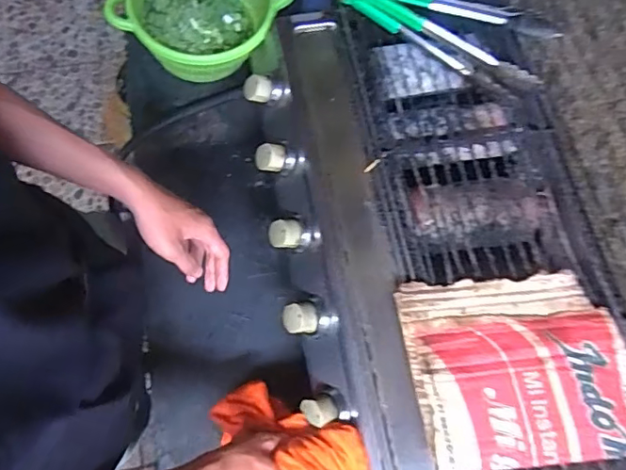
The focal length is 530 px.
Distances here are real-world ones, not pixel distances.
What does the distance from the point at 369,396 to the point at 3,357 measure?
0.464m

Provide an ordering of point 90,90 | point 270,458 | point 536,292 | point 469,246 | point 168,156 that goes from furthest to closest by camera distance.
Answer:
point 90,90
point 168,156
point 469,246
point 536,292
point 270,458

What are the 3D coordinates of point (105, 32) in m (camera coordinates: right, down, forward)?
(-0.700, -0.685, 1.648)

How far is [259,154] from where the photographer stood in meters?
0.760

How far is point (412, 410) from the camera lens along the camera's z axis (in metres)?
0.674

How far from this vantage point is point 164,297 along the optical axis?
2.625 feet

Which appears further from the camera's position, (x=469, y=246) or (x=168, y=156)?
(x=168, y=156)

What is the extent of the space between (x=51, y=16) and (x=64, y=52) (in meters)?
0.158

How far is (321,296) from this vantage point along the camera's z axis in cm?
72.4

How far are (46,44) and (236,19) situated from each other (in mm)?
1042

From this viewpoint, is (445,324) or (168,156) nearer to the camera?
(445,324)

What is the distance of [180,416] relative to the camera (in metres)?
0.784

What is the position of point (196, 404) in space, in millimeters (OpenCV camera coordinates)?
(-175, 247, 791)

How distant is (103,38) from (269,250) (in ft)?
4.003

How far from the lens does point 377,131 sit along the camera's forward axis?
75.2cm

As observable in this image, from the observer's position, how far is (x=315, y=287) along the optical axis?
0.731 metres

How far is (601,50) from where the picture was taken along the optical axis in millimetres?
832

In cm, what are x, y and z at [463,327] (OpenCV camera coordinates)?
(16.8, 10.4, 67.2)

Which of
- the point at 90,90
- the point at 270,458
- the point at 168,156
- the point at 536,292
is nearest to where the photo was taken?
the point at 270,458

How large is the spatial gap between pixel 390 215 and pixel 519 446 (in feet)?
0.942

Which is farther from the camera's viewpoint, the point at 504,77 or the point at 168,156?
the point at 168,156

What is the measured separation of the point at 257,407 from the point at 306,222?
0.821 ft

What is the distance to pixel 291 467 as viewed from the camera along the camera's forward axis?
622 millimetres
